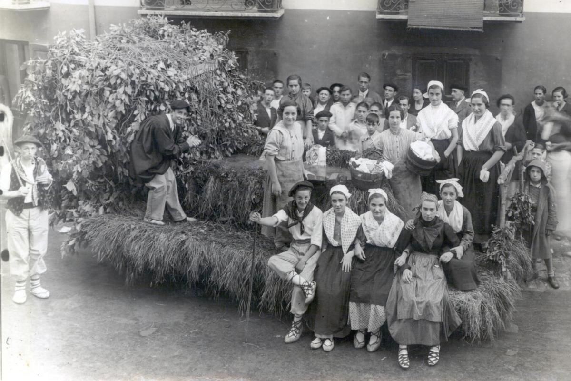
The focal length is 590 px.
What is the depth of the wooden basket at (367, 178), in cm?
612.5
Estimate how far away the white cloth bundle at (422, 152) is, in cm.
633.6
